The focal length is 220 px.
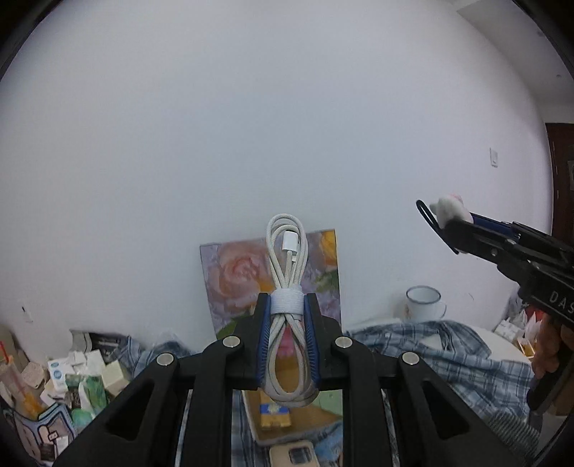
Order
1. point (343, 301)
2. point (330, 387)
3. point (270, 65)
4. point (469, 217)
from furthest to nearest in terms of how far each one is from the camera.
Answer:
point (343, 301) > point (270, 65) > point (469, 217) > point (330, 387)

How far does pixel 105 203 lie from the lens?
385mm

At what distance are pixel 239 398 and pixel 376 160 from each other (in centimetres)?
64.2

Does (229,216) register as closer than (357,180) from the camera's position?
Yes

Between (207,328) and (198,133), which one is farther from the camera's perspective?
(207,328)

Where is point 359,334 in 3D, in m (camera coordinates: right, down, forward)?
(0.185, 0.234, 0.507)

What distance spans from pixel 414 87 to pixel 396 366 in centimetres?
79.0

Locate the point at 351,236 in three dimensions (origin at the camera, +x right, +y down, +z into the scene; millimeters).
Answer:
(158, -15, 532)

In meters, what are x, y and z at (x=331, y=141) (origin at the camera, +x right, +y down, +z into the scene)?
(0.104, -0.238, 0.476)

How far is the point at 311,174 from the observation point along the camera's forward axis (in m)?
0.481

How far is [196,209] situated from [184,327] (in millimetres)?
292

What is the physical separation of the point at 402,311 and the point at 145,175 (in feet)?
2.688

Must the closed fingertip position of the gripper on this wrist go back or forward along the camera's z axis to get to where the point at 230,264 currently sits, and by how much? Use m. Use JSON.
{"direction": "forward", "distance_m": 0.325}

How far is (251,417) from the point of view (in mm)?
284

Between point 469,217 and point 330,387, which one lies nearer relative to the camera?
point 330,387

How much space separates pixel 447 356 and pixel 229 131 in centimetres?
68.9

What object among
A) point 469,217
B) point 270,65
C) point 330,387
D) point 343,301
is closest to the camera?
point 330,387

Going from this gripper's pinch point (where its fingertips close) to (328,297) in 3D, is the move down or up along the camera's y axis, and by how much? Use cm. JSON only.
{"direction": "down", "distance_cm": 8.9}

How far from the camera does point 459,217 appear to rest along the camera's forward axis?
0.349ft

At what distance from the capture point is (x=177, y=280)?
0.456 m

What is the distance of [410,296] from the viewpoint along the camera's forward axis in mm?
542

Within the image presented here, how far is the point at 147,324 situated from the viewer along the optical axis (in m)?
0.455

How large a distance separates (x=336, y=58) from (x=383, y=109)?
0.645 feet

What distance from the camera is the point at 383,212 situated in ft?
1.775

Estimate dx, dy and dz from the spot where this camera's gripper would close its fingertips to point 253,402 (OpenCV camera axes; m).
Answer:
(-0.065, 0.279, 0.216)

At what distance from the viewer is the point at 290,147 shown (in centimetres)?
46.0

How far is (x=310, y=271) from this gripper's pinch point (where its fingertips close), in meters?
0.348
